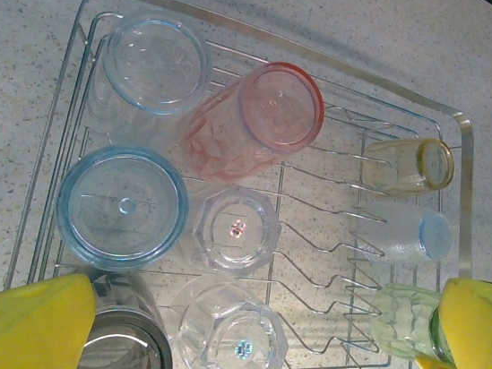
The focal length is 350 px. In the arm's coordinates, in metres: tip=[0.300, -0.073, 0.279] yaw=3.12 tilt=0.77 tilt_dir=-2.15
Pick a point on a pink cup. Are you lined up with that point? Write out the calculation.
Pink cup: at (261, 124)
Where the gripper would land if lowered vertically: (137, 244)
Gap right in the image ≈ 0.048 m
Gap up in the image ≈ 0.080 m
Image right, in the arm's axes = (cos(yaw), sin(yaw)) = (cos(3.12), sin(3.12)) = (-1.000, 0.022)
Image up, in the arm's axes = (-sin(yaw), cos(yaw)) = (-0.022, -1.000)
Move = gap right × image right + gap up × image up = 0.048 × (-1.000, 0.022) + 0.080 × (-0.022, -1.000) = (-0.050, -0.079) m
New position = tip + move = (0.300, -0.073) + (-0.050, -0.079) = (0.250, -0.152) m
Distance to move = √((-0.050)² + (-0.079)²) = 0.093 m
Lined up (within 0.02 m)? 0.093 ≥ 0.02, so no
